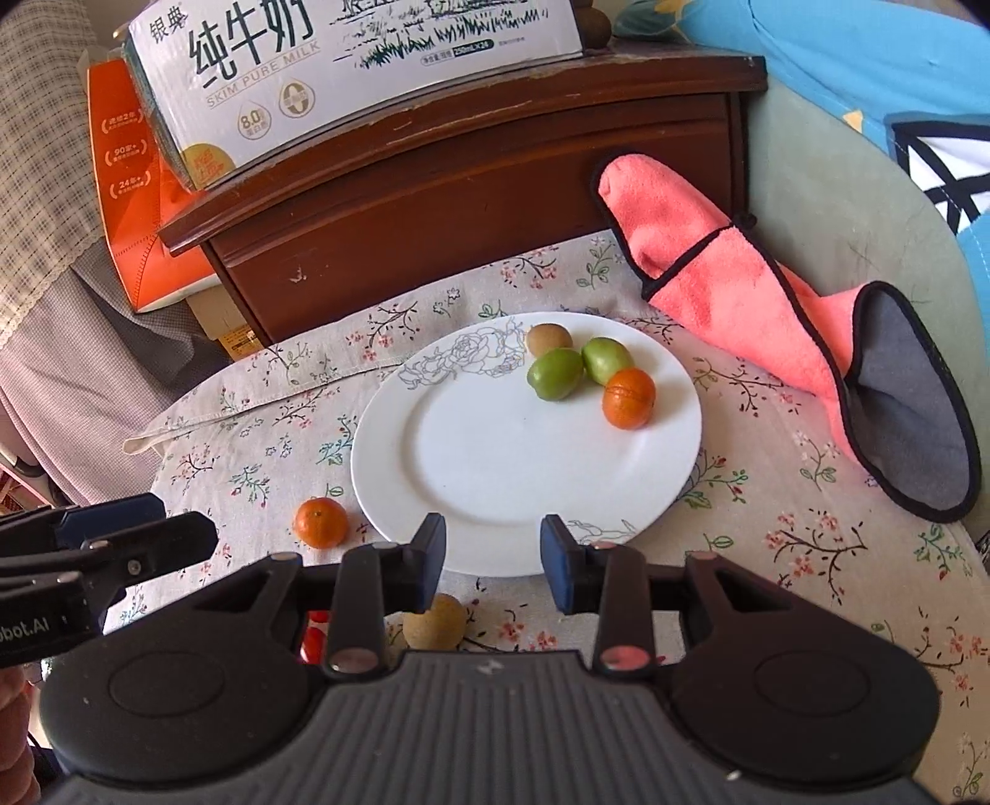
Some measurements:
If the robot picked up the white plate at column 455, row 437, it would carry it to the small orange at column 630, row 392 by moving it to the right in the frame.
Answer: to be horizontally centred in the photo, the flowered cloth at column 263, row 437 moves right.
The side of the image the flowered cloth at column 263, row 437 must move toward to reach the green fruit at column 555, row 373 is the right.
